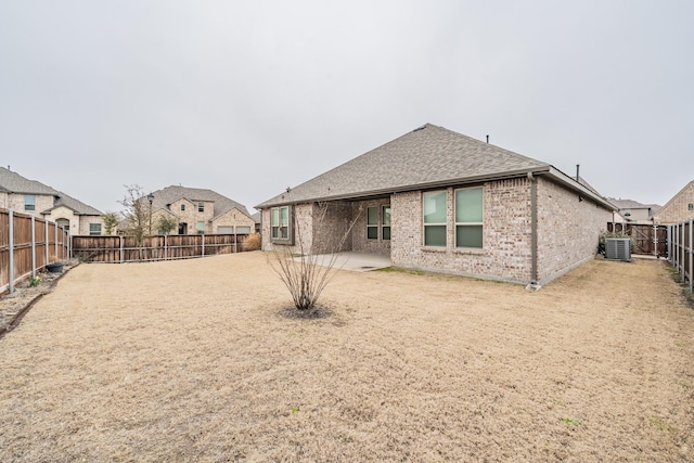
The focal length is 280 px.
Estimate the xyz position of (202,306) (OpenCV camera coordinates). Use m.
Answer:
(-2.80, 1.45, 5.34)

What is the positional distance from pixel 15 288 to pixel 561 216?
14.4m

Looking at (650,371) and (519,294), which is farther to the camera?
(519,294)

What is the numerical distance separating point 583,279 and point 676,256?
4.99 meters

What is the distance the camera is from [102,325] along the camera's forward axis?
422cm

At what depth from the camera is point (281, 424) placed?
6.66ft

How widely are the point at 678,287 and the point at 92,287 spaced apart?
14.9 m

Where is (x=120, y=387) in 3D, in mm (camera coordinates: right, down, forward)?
(-2064, 1426, 2520)

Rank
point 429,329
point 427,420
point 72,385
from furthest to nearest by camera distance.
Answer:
1. point 429,329
2. point 72,385
3. point 427,420

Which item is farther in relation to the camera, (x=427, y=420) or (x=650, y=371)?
(x=650, y=371)

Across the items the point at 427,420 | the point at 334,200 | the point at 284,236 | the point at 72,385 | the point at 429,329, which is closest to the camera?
the point at 427,420

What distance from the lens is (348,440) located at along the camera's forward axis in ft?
6.14

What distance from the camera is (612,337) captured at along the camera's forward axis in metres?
3.78

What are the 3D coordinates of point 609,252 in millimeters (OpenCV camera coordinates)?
(12210, 957, 12812)

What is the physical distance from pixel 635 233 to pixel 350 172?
16297 millimetres

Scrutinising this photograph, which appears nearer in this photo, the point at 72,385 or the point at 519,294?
the point at 72,385

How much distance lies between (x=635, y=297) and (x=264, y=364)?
304 inches

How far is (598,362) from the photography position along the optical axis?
3.06 meters

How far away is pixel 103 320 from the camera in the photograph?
4.48m

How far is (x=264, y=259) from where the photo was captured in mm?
13578

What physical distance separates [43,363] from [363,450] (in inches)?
140

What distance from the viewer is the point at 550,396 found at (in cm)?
241

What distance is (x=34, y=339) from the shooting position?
11.9 feet
